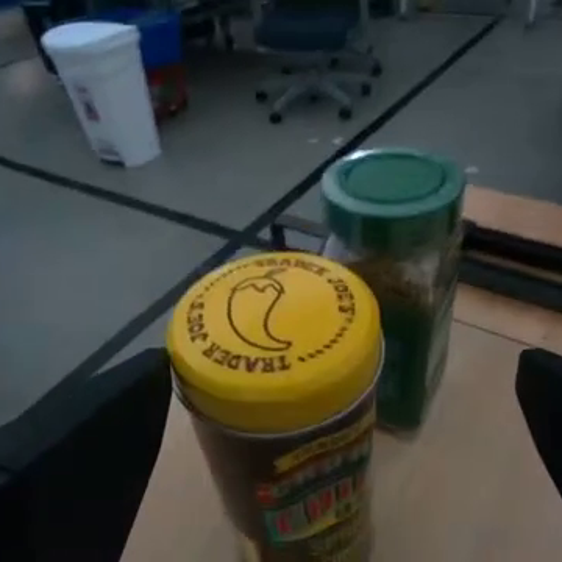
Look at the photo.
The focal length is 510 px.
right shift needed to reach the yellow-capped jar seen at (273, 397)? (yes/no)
No.

